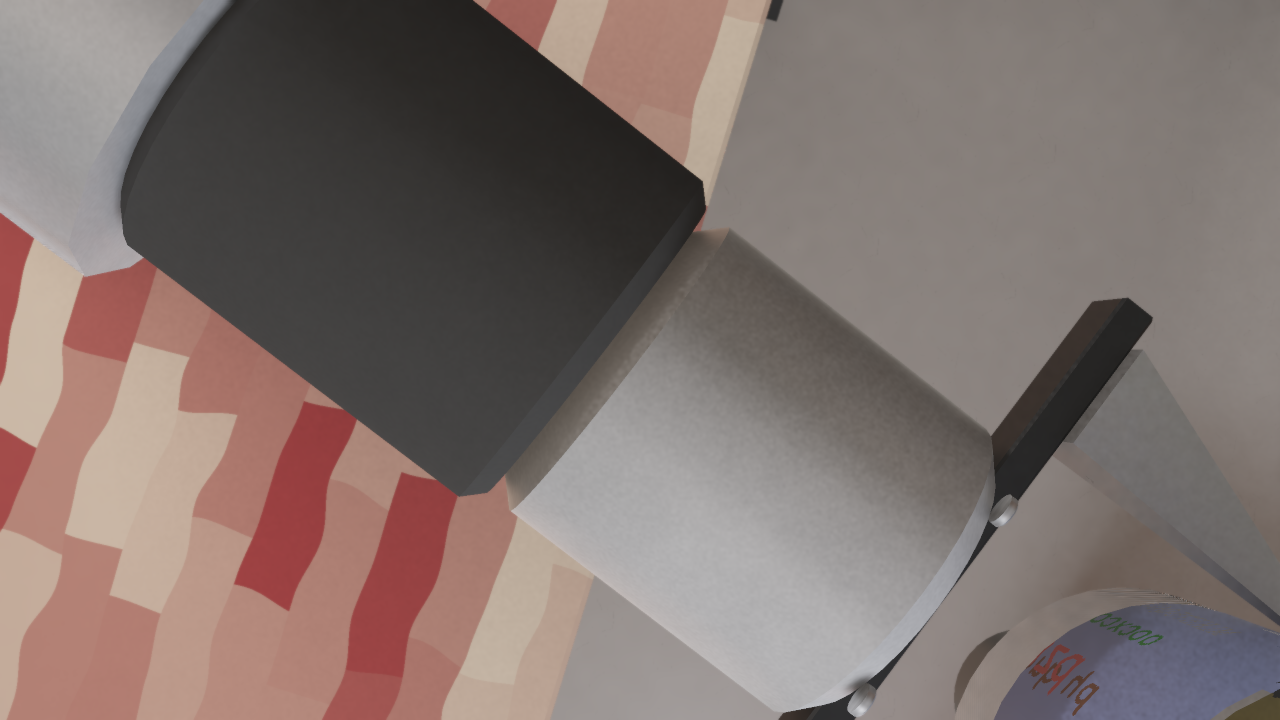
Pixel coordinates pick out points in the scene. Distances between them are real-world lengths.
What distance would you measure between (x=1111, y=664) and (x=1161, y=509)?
25 mm

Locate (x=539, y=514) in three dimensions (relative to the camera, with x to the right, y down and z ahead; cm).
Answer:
(-1.5, 2.2, 20.4)

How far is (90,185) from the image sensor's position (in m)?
0.186

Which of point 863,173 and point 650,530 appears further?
point 863,173

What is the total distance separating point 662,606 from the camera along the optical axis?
0.673 feet

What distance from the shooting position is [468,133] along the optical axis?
0.188 meters

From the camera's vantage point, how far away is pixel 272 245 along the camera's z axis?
18.9 cm

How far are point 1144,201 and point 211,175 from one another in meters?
1.459

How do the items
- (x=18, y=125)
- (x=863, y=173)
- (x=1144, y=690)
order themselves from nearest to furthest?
(x=18, y=125)
(x=1144, y=690)
(x=863, y=173)

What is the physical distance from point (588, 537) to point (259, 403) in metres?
0.386

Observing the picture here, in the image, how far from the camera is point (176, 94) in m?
0.185

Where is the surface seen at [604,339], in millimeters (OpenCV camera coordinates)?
(-5, -3, 190)

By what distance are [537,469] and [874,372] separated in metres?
0.050

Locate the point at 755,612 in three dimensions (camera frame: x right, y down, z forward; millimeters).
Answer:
(16, 35, 197)

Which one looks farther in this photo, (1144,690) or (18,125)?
(1144,690)

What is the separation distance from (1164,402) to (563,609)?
0.368 metres

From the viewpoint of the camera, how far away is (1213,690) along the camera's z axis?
194 millimetres

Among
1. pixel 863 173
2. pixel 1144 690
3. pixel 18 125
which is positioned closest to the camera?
pixel 18 125

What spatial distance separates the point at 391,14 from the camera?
0.191 meters

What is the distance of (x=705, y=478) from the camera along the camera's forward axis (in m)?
0.192

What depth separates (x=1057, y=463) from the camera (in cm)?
148.9

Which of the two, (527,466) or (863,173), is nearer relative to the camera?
(527,466)
